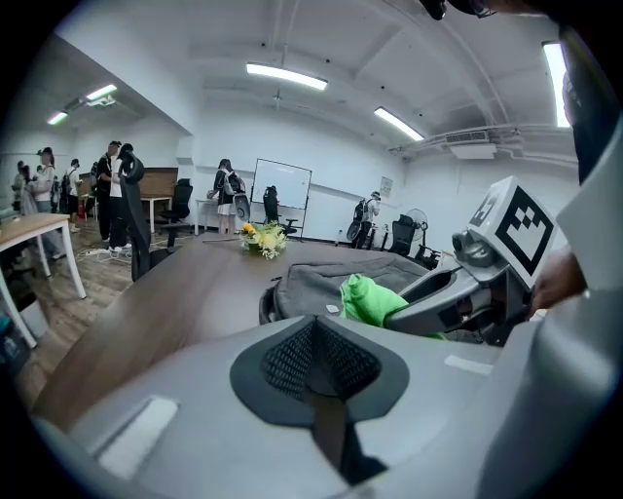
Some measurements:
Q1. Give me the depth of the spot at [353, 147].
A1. 3.30 meters.

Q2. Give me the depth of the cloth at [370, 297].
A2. 0.14 meters.

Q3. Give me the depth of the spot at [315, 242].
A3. 3.81 meters.

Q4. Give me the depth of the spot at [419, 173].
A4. 3.42 meters.

